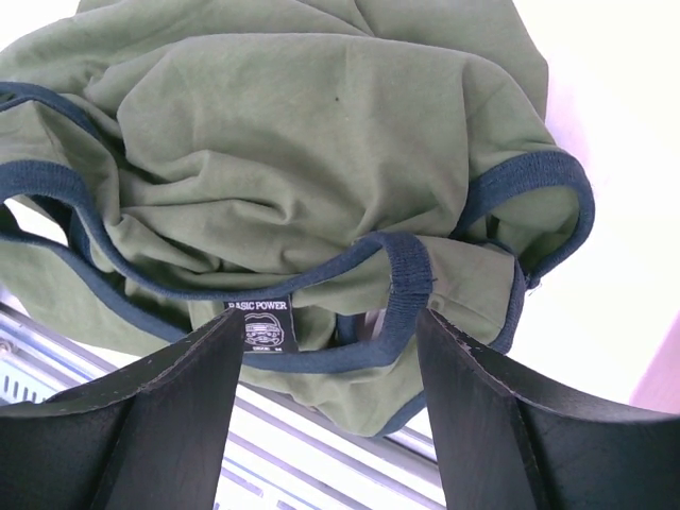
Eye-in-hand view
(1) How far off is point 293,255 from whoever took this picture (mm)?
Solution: 222 mm
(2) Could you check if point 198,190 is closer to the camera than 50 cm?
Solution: yes
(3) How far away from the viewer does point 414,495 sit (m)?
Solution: 0.276 m
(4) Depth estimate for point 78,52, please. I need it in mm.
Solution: 250 mm
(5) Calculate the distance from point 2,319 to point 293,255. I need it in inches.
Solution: 11.7 in
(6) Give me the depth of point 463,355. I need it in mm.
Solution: 99 mm
